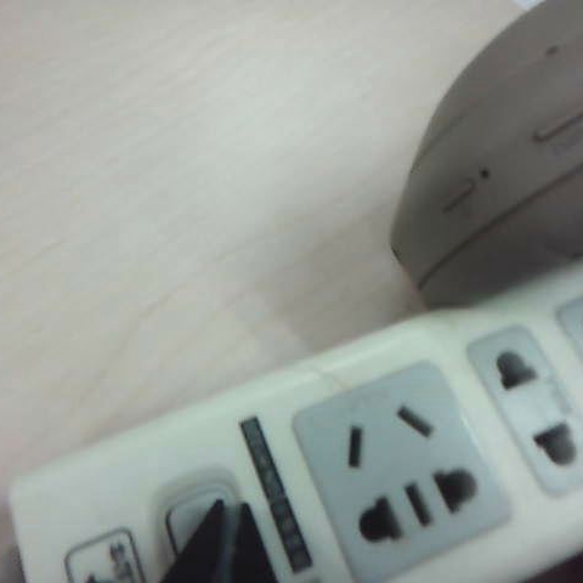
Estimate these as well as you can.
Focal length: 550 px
How far is the off-white power strip near column 396, row 414 from the tool's pointing line, up or down, in the wrist camera image? Give it in centimetres.
Answer: Approximately 0.3 cm up.
tcp to the off-white power strip near column 396, row 414 along the approach axis, how far
Give it in centimetres.
Answer: 2.1 cm forward.
The off-white power strip near column 396, row 414, left or right of the fingertips, and how much? Give it in centimetres.
Answer: Roughly 3.2 cm to the right.
